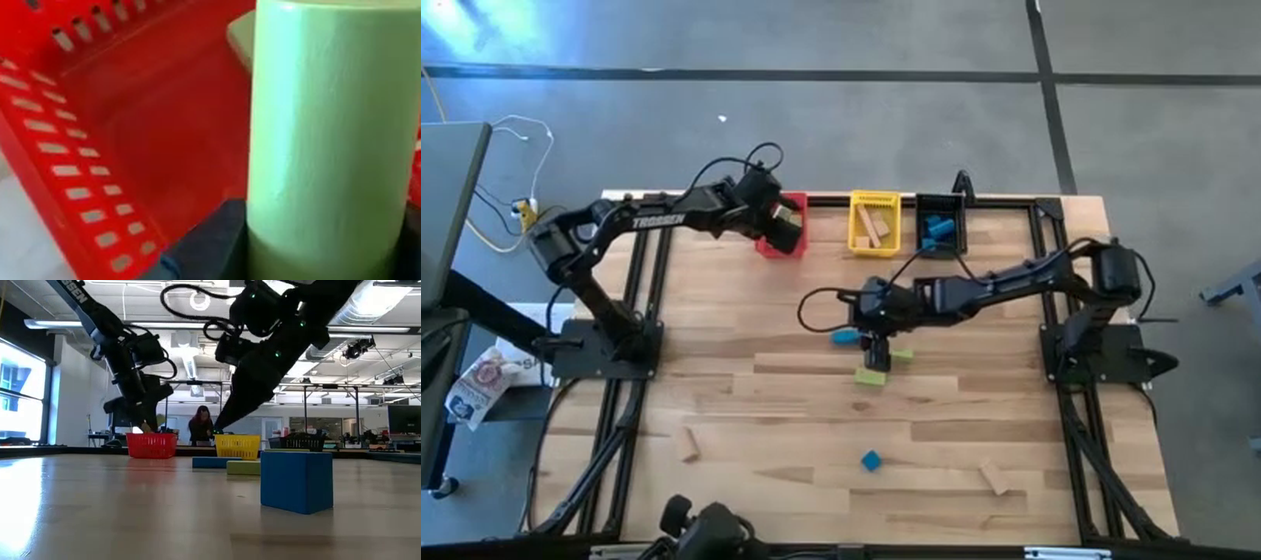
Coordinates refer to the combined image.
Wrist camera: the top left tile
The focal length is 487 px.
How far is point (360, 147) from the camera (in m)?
0.076
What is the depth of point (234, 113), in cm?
17.3
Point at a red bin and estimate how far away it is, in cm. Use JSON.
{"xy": [74, 90], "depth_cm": 16.7}
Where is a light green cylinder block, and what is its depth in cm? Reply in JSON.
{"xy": [335, 103], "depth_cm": 7.4}
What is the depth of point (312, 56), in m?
0.073
